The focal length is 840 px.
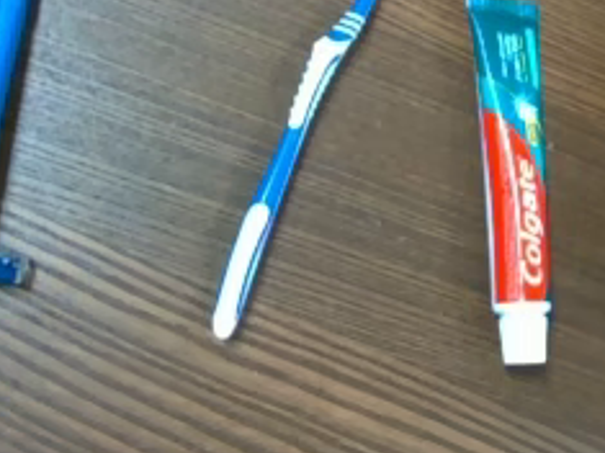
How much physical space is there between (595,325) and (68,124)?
211 mm

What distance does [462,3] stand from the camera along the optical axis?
32.9 centimetres

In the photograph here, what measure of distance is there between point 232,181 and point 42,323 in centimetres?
8.1

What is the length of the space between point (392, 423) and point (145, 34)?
0.557 feet

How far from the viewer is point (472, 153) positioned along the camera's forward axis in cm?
32.2

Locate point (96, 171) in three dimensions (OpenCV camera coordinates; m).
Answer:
(-0.072, -0.020, 0.311)

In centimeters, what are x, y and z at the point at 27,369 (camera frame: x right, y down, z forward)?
(-9.2, 4.9, 30.2)

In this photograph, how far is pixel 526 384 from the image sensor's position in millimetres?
312

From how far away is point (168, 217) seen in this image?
31.1 cm

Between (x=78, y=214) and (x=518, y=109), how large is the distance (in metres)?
0.164

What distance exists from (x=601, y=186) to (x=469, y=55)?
7.5 cm

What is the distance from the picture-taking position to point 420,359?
0.311 metres

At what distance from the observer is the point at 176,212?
31.1 cm

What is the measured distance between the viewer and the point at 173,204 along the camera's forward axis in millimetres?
312

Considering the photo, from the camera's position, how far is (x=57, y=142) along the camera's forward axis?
1.022 feet

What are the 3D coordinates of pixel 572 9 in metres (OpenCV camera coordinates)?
(0.112, -0.090, 0.332)

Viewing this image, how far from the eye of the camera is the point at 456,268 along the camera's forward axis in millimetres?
316

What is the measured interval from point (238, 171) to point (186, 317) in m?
0.056
